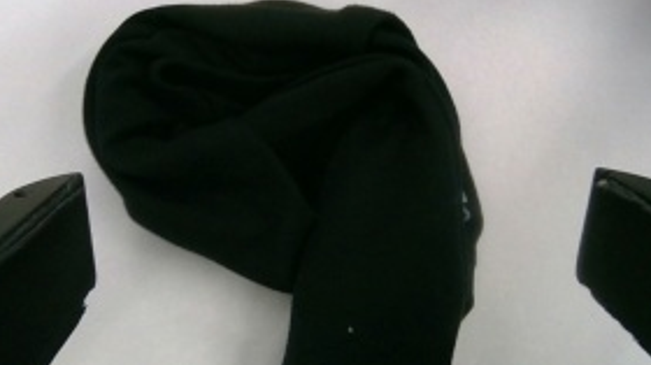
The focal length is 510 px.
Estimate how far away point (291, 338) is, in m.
0.220
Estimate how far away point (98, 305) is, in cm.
23.9
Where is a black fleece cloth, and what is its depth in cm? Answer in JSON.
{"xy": [273, 124], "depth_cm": 23.1}
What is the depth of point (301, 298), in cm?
22.1
